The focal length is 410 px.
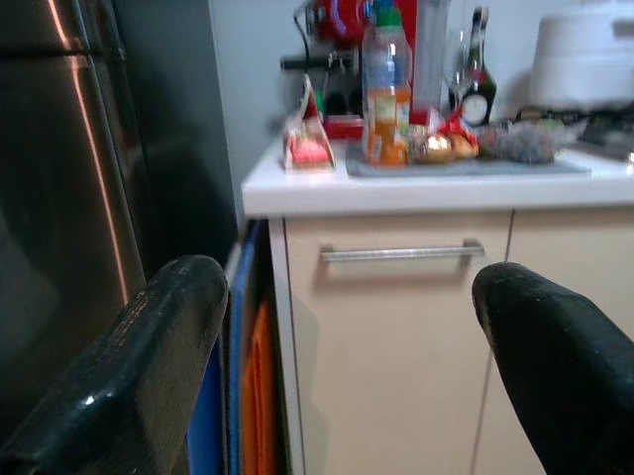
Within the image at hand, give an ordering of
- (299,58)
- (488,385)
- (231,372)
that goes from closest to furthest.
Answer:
(231,372) → (488,385) → (299,58)

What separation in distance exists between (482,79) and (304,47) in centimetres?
39.9

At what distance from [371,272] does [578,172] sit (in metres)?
0.283

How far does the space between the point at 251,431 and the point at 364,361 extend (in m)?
0.194

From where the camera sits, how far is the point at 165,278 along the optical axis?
0.082 meters

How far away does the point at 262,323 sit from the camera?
56.9 centimetres

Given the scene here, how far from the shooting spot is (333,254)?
0.528m

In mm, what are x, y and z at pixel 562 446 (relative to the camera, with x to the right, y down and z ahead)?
(41, 36, 69)

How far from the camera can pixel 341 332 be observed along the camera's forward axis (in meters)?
0.595

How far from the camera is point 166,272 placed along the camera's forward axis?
8.5cm

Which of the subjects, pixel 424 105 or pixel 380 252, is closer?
pixel 380 252

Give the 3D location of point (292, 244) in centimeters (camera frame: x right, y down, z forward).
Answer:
(-3.5, 0.9, 53.3)

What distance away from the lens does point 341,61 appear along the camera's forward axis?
2.709ft

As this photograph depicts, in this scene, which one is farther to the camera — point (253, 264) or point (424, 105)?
point (424, 105)

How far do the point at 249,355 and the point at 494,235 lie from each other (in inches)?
14.13

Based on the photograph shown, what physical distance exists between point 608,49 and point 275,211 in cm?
70.6

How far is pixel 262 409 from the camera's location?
595 mm

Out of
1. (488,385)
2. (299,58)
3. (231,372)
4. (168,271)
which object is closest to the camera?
(168,271)

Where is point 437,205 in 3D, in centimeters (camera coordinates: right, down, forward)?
(14.5, -4.0, 50.0)

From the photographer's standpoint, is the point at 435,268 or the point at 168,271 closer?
the point at 168,271

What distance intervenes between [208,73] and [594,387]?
917mm

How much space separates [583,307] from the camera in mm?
73

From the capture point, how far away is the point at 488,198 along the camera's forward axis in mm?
497
